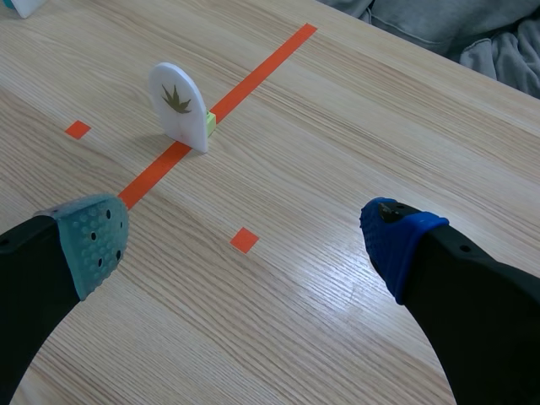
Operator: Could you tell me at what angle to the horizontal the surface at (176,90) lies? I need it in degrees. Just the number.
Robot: 83
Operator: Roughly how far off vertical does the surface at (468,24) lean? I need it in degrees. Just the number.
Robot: 6
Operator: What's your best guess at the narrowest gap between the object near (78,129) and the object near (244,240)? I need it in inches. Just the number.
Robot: 7.8
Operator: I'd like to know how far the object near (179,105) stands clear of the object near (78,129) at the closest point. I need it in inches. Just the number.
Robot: 3.1
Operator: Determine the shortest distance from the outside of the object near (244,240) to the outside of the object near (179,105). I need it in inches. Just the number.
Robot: 3.7
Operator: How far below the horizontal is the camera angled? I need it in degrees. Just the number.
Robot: 61
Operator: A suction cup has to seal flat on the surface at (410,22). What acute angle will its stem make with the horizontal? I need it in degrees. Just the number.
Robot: 41
